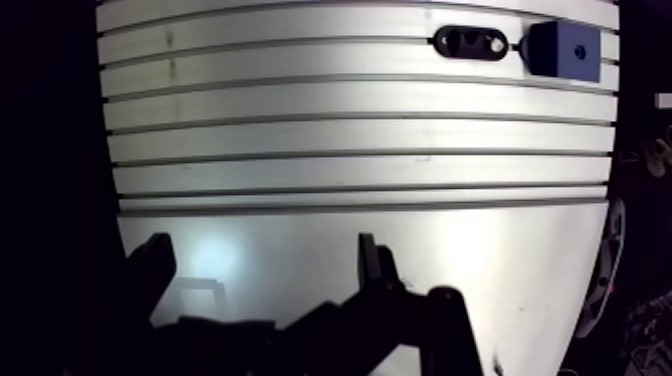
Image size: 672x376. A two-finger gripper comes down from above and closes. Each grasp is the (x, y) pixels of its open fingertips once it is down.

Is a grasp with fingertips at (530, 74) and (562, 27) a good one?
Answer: No

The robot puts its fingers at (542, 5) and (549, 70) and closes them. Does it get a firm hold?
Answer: No

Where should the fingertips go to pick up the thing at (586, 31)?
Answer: [[544, 81], [552, 18]]

